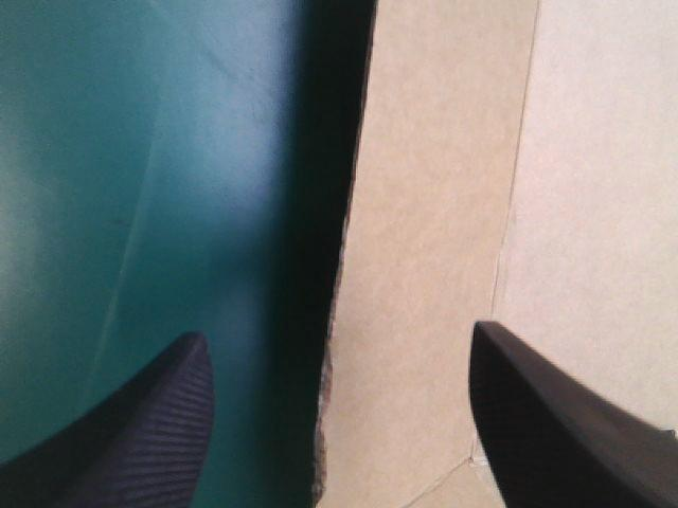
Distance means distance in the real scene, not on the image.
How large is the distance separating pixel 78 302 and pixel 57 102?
0.213ft

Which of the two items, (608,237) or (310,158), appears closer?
(310,158)

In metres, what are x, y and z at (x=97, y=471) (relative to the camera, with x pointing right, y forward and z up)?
(-0.030, 0.067, -0.031)

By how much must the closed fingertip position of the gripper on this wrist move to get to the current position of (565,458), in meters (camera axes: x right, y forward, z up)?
(0.031, -0.044, -0.001)

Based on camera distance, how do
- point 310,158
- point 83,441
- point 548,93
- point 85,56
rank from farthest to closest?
point 548,93, point 310,158, point 85,56, point 83,441

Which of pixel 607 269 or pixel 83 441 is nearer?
pixel 83 441

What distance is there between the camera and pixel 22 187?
0.16 meters

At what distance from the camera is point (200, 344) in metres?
0.11

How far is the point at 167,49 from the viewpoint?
17.3 cm

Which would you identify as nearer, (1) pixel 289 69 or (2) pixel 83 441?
(2) pixel 83 441

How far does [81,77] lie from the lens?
0.17 meters

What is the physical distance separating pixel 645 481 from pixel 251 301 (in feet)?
0.48

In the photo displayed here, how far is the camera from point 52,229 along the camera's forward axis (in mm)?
167

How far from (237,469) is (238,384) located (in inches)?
1.32

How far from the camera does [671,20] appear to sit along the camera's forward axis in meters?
0.24

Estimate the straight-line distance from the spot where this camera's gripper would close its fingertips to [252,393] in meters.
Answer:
0.09

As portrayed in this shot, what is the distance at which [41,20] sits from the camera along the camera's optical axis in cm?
16.0

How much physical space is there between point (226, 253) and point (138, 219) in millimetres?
32

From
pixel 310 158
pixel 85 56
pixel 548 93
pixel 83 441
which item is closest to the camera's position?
pixel 83 441

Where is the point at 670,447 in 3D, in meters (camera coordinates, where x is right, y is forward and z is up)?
(0.044, 0.069, -0.029)

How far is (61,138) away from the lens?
0.17 m

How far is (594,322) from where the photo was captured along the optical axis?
0.26m

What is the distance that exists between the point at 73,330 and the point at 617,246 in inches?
9.36

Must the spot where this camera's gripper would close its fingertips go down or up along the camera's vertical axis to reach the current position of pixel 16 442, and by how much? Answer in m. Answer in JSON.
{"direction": "down", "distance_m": 0.038}

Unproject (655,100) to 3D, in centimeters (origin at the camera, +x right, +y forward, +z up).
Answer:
(15.1, 25.0, 6.0)

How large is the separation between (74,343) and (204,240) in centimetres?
5.4

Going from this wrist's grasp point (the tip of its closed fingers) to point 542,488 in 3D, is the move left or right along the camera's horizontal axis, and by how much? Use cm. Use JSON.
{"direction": "right", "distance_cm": 3.2}
